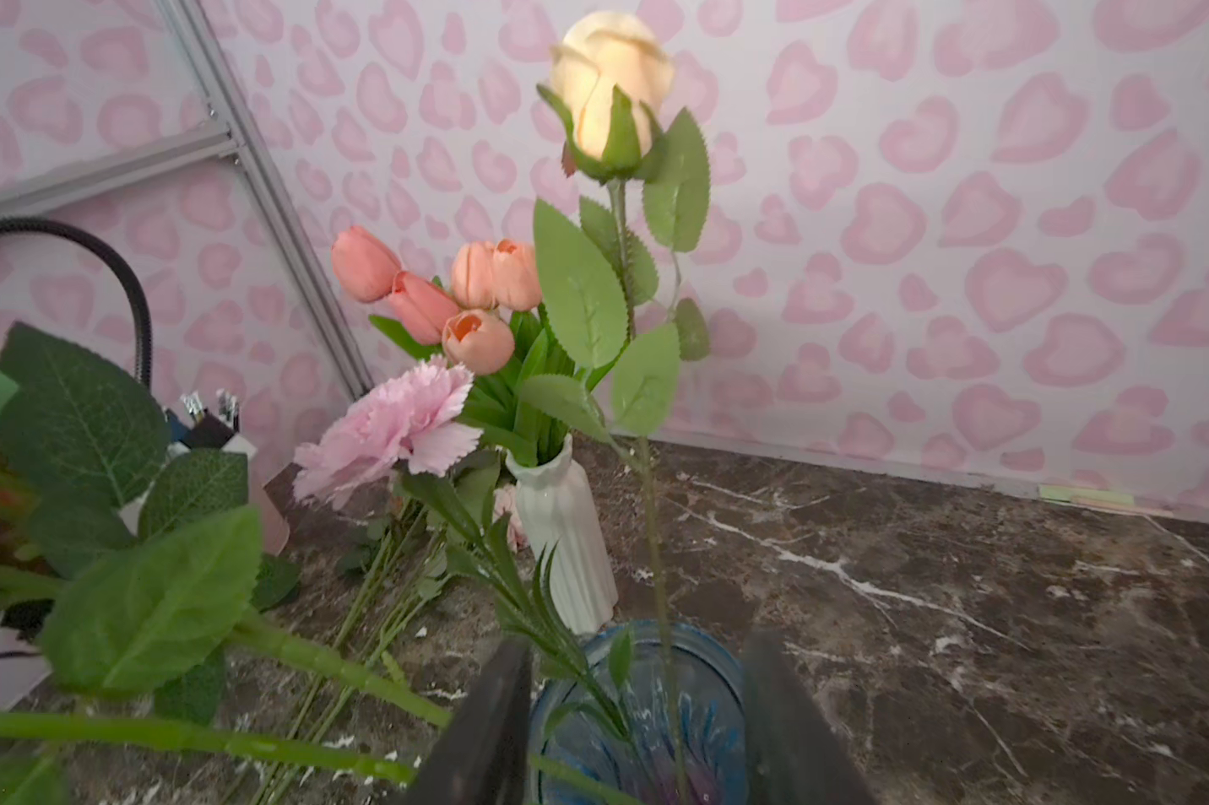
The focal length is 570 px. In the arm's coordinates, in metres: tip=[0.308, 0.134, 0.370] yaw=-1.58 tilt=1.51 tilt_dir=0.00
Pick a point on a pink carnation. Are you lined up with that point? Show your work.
Pink carnation: at (387, 430)
Spot straight below the gripper: below the image
Offset right in the image: about -0.094 m
Offset up in the image: about 0.103 m
Image right, in the arm's axes = (cos(yaw), sin(yaw)) = (cos(-1.58), sin(-1.58)) = (-0.009, -1.000)
Image up, in the arm's axes = (-sin(yaw), cos(yaw)) = (1.000, -0.009)
Move = offset right * image right + offset up * image up = -0.094 * (-0.009, -1.000) + 0.103 * (1.000, -0.009) = (0.104, 0.093) m
Goal = tip + move = (0.308, 0.134) + (0.104, 0.093) = (0.412, 0.227) m
Length of the move = sqrt(0.104^2 + 0.093^2) = 0.140 m
Lined up (within 0.02 m)? 0.140 >= 0.02, so no
